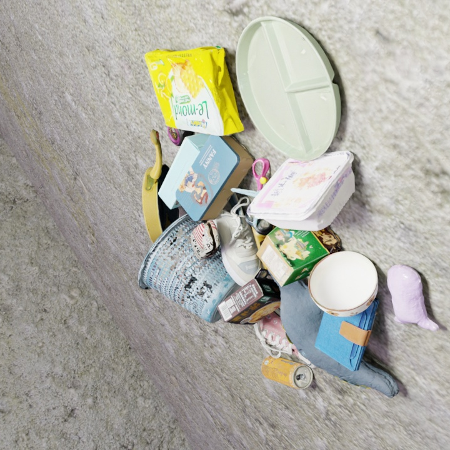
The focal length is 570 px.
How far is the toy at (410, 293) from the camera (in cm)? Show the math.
Endpoints: (399, 264), (423, 328)
Actual span ≈ 10.4 cm
Apparent span = √((423 - 399)² + (328 - 264)²) = 68 px
Depth = focal length · actual span / apparent span = 570 · 10.4 / 68 = 87.2 cm
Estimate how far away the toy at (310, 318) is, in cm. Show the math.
Endpoints: (285, 285), (388, 397)
Actual span ≈ 29.2 cm
Apparent span = √((388 - 285)² + (397 - 285)²) = 152 px
Depth = focal length · actual span / apparent span = 570 · 29.2 / 152 = 109.5 cm
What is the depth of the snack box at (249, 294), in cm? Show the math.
Endpoints: (224, 321), (274, 281)
Actual span ≈ 13.0 cm
Apparent span = √((274 - 224)² + (321 - 281)²) = 64 px
Depth = focal length · actual span / apparent span = 570 · 13.0 / 64 = 115.8 cm
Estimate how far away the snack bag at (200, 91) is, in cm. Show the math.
Endpoints: (197, 48), (219, 136)
Actual span ≈ 17.1 cm
Apparent span = √((219 - 197)² + (136 - 48)²) = 91 px
Depth = focal length · actual span / apparent span = 570 · 17.1 / 91 = 107.1 cm
